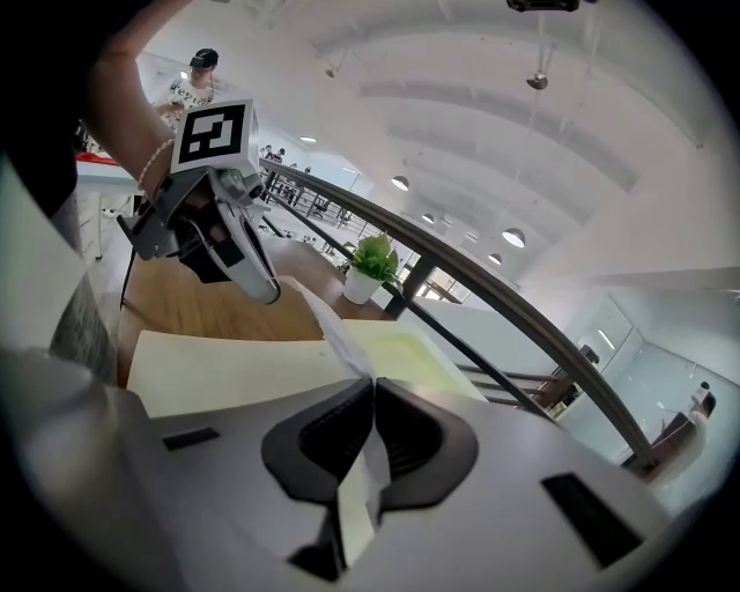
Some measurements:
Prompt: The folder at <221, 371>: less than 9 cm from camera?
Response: No.

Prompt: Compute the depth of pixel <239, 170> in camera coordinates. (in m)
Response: 0.12 m.

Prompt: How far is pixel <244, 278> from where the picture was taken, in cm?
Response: 14 cm.

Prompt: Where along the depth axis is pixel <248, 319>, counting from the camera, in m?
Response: 0.25 m.

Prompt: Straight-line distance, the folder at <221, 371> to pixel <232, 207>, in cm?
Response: 19 cm.

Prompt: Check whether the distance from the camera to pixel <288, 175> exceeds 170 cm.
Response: No.

